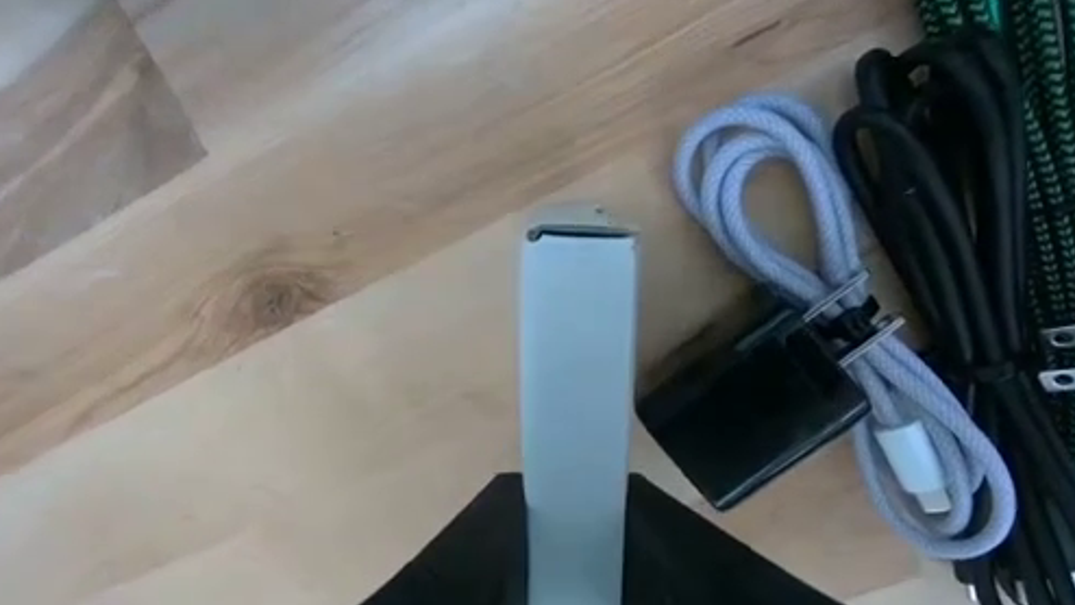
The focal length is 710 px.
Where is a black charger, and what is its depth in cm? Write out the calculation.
Position in the image: (764, 399)
Edge pixels: (677, 465), (871, 301)
Size in pixels = √((871 - 677)² + (465 - 301)²) = 254 px
True size ≈ 5.6 cm
Depth = focal length × true size / size in pixels = 710 × 5.6 / 254 = 15.7 cm
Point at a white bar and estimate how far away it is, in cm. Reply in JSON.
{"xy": [577, 260], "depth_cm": 8.2}
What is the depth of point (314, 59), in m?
0.158
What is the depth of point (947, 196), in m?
0.139
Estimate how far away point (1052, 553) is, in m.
0.162
